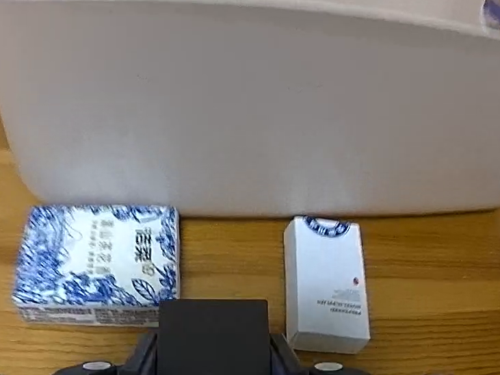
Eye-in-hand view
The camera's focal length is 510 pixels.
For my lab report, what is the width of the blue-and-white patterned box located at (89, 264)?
Around 6.4 centimetres.
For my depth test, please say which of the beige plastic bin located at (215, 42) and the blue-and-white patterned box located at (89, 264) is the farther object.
The blue-and-white patterned box.
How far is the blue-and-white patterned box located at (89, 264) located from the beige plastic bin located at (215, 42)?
Around 9.6 centimetres.
